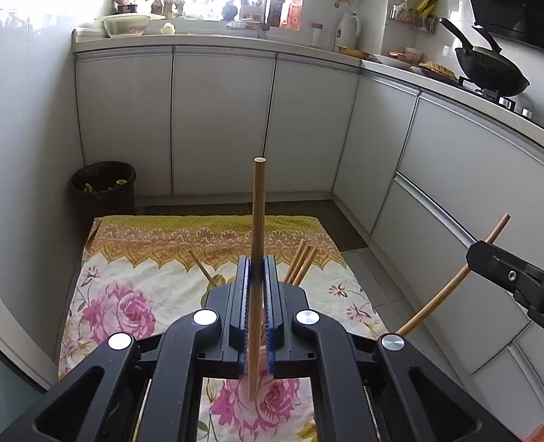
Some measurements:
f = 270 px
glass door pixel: No glass door in view
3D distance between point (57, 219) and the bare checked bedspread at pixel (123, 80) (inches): Not in this picture
pixel of the floral cloth: (133, 288)
